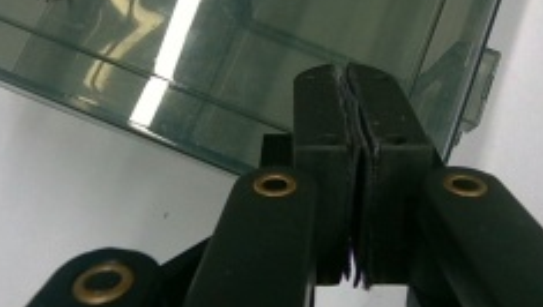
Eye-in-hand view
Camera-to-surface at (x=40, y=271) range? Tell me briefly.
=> I'd say 15.7 cm.
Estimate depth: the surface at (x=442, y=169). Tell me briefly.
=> About 8.2 cm.
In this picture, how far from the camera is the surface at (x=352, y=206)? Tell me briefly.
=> Depth: 8.8 cm.
